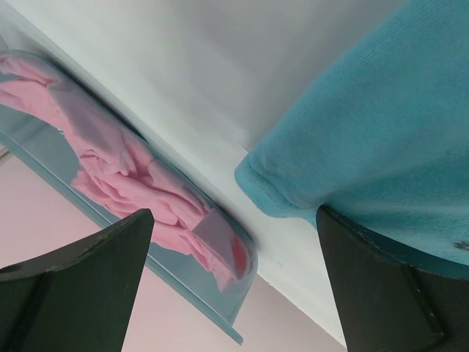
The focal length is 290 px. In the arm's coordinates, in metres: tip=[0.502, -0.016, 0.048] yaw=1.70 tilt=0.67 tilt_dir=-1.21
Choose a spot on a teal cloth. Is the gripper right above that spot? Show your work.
Teal cloth: pixel (371, 143)
Going straight down, the gripper lands at: (248, 194)
Offset right in the picture ≈ 0.039 m
Offset up in the picture ≈ 0.062 m
Picture right, in the arm's axes = (cos(yaw), sin(yaw)) = (cos(1.70), sin(1.70)) = (-0.129, 0.992)
Picture up, in the arm's axes = (-sin(yaw), cos(yaw)) = (-0.992, -0.129)
Move = offset right * picture right + offset up * picture up = 0.039 * (-0.129, 0.992) + 0.062 * (-0.992, -0.129) = (-0.067, 0.031) m
Target = tip + move = (0.502, -0.016) + (-0.067, 0.031) = (0.435, 0.015) m
Length of the move = sqrt((-0.067)^2 + 0.031^2) = 0.074 m
Lined up (within 0.02 m)? 0.074 >= 0.02, so no
